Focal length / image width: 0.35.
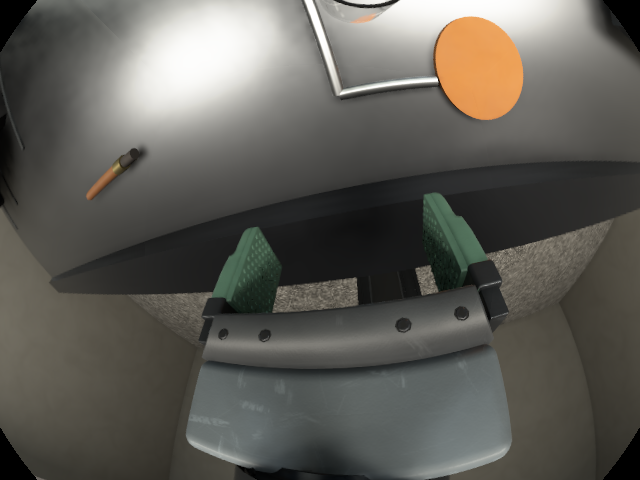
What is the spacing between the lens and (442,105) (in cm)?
14.6

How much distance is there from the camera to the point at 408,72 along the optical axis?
13.2 centimetres

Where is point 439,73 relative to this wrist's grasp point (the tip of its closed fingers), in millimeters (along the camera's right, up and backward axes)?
(80, 128, 7)

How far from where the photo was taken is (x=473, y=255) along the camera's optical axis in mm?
71

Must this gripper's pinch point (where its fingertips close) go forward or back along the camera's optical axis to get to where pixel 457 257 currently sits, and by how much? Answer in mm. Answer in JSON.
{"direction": "back", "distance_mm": 56}

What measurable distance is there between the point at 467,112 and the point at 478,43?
6.6cm

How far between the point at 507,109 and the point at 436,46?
0.089 m

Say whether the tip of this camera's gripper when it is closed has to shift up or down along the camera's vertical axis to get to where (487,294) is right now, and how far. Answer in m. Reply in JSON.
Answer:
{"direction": "down", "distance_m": 0.021}

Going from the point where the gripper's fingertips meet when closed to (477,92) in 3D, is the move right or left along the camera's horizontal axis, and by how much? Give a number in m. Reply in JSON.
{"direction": "right", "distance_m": 0.118}

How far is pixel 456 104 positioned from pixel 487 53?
2.36 inches

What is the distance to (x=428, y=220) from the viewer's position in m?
0.105

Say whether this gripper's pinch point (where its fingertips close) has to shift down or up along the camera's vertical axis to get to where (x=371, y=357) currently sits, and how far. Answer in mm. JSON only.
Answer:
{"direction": "down", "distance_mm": 34}

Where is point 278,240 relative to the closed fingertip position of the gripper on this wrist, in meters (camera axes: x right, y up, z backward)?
(-0.054, -0.003, -0.080)

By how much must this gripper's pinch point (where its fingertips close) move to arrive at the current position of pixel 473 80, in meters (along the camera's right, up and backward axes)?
(0.112, 0.128, 0.011)

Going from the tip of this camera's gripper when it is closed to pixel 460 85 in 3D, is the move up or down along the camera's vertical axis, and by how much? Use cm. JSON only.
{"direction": "up", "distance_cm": 12.3}

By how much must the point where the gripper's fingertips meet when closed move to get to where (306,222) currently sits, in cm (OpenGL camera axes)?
(-2.6, 1.2, -6.3)

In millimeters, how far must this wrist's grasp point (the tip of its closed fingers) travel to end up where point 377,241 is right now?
83

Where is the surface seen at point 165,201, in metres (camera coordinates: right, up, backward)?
(-0.194, 0.048, -0.232)

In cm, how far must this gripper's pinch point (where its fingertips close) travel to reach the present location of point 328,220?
6.2

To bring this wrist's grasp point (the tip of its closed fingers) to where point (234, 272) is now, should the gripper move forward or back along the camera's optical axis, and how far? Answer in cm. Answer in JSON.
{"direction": "back", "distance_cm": 2.7}
